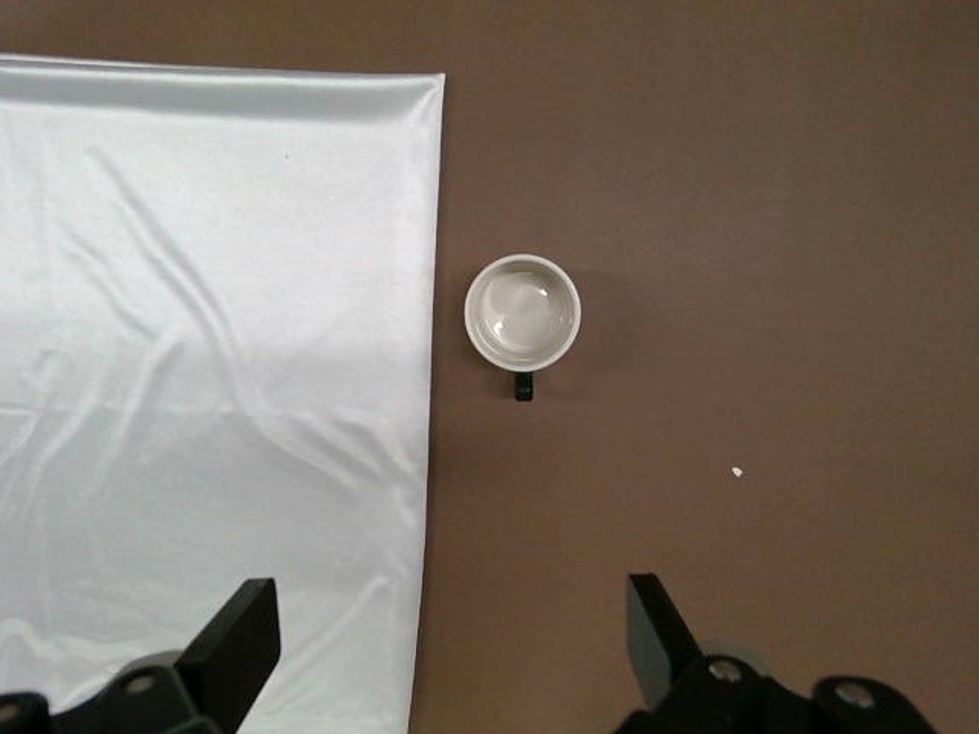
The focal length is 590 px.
Input: Looking at the image, how far left or right of the fingertips is the cup located at (522, 302) (meters)? Tell me briefly.
Output: Something like 0.042 metres to the right.
Input: Before grasping, in my camera's picture, do I need to go up or down to point straight at the cup located at (522, 302)? Answer in a sentence.
Output: Go up.
Input: Looking down the gripper's axis, how far ahead of the tips is the cup located at (522, 302) (meters)? Tell me briefly.
Output: Approximately 0.411 metres.
